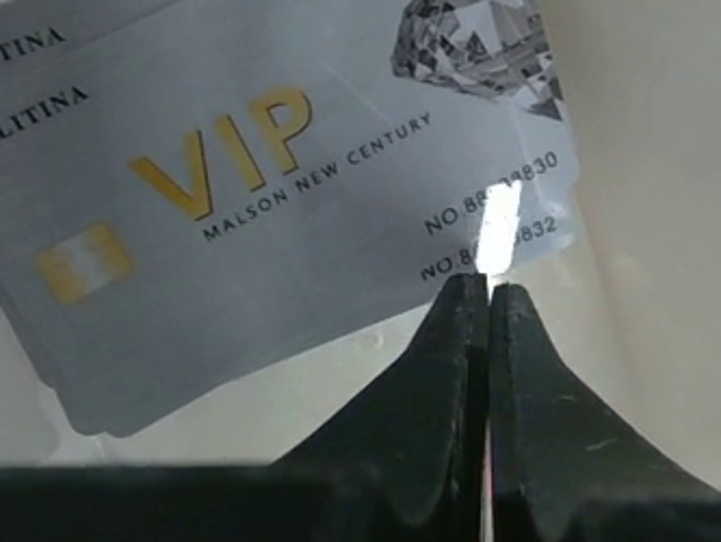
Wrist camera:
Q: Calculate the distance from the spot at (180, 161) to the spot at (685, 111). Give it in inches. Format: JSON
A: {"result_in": 2.9}
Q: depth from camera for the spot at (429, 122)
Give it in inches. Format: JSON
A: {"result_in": 5.8}
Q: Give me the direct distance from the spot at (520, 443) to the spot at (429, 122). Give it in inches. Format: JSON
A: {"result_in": 2.9}
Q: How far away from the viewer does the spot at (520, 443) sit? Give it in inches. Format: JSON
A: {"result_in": 3.3}
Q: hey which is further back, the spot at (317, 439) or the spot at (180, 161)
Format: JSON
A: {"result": "spot at (180, 161)"}
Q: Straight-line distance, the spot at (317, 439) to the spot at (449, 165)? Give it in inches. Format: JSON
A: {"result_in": 2.8}
